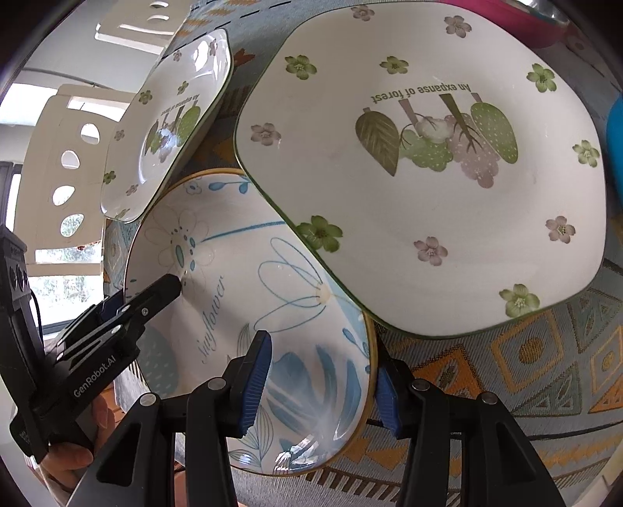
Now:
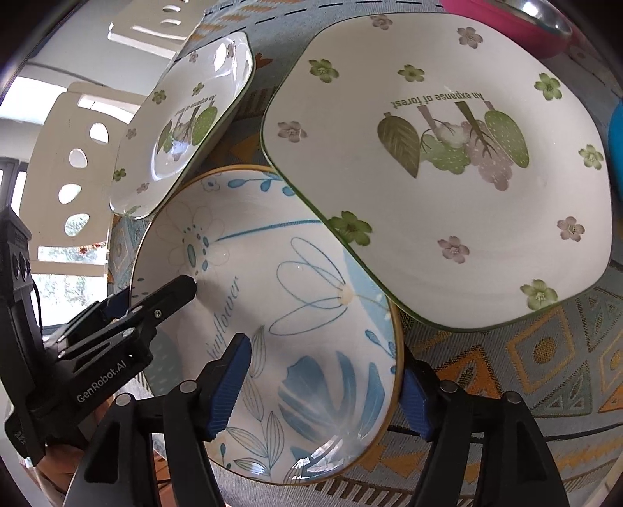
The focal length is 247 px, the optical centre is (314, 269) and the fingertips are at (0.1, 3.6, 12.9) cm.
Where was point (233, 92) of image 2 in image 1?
[214, 91]
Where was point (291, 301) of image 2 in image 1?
[272, 300]
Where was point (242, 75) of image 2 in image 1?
[222, 74]
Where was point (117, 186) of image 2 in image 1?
[107, 189]
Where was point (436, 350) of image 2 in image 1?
[416, 349]
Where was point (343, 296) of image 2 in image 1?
[321, 295]
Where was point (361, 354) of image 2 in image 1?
[340, 352]
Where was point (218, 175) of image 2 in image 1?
[199, 179]
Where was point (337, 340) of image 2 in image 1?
[317, 337]
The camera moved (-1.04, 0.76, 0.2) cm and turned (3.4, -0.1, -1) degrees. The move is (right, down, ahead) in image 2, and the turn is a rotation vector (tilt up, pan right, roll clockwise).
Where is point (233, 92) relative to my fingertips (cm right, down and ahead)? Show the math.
In image 1: (214, 91)
Lens distortion: too large to triangulate
Depth ≈ 13.2 cm
Right of the camera ≈ -5.7 cm
Down from the camera ≈ -12.5 cm
From the fingertips = (right, down, depth) - fingertips = (-5.7, -12.5, 13.2) - (0.1, 3.6, 12.9) = (-5.8, -16.1, 0.3) cm
If I closed now, would that point be between the fingertips? no
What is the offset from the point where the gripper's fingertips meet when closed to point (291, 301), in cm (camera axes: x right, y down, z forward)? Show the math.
In image 1: (272, 300)
Lens distortion: small
Corrected for the turn = (272, 300) rotated by (-3.4, 0.1, 1) degrees = (271, 314)
Parallax in x = 271 - 291 = -20 px
Pixels from centre = 271 - 314 = -43 px
Depth = (focal length · move right - pixels from centre · move ahead) / parallax = (247 · (-1.04) - (-43) · 0.2) / (-20) = (-256.88 - (-8.6)) / (-20) = -248.28 / (-20) = 12.4 cm
Right of the camera = (x - centre x) · depth / focal length = (291 - 314) · 12.4 / 247 = -1.2 cm
Down from the camera = (y - centre y) · depth / focal length = (301 - 269) · 12.4 / 247 = 1.6 cm
From the fingertips = (right, down, depth) - fingertips = (-1.2, 1.6, 12.4) - (0.1, 3.6, 12.9) = (-1.3, -2.0, -0.5) cm
If I closed now, would that point be between the fingertips? no
